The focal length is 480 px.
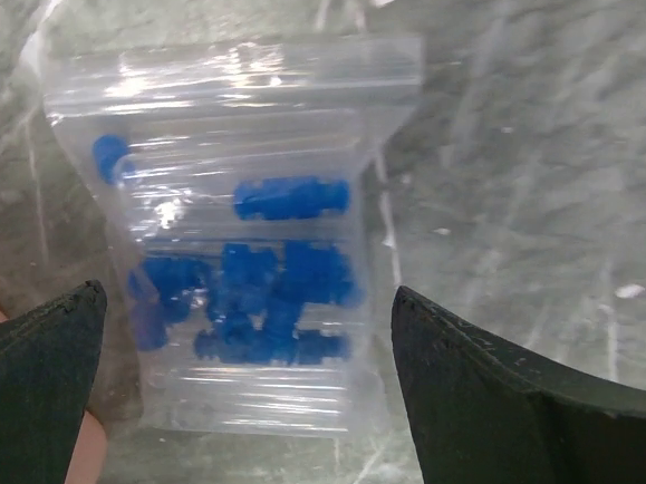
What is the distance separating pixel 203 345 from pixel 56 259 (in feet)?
0.25

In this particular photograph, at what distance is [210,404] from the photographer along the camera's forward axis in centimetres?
19.0

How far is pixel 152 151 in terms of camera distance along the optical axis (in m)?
0.16

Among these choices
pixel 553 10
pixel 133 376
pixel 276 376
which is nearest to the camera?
pixel 553 10

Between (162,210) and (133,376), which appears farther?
(133,376)

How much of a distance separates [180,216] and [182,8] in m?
0.07

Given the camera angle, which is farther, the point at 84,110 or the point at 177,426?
the point at 177,426

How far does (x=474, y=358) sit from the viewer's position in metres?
0.09

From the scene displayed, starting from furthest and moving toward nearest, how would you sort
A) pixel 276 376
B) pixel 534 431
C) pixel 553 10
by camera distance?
1. pixel 276 376
2. pixel 553 10
3. pixel 534 431

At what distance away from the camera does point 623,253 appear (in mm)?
189

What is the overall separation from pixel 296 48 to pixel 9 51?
101 millimetres

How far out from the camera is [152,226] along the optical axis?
160mm

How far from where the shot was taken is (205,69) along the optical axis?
0.515 feet

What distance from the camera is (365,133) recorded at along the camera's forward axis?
169mm

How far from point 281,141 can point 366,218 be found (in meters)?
0.05

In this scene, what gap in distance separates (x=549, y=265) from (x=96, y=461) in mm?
213

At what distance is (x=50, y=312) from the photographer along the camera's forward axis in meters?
0.11

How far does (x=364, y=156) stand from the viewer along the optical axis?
0.566 ft

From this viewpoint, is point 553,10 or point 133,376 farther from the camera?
point 133,376

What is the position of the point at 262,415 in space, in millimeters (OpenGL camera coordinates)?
(-26, -73, -200)

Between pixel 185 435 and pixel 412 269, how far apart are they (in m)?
0.14

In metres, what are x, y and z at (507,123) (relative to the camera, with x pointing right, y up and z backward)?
(0.061, 0.040, -0.169)

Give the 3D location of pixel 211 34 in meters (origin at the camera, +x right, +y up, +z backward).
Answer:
(-0.037, 0.069, -0.155)
